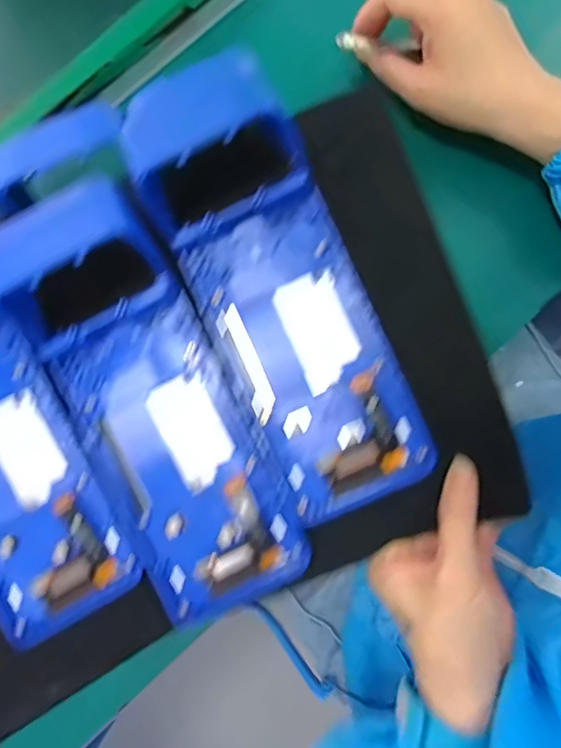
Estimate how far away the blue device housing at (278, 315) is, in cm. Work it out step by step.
Opposite edges: (177, 72), (366, 504)
Actual size: about 24.5 cm
Size in the image = sqrt((366 - 177)^2 + (504 - 72)^2) = 472 px
Focal length: about 510 px
Depth = focal length * actual size / size in the image = 510 * 24.5 / 472 = 26.5 cm
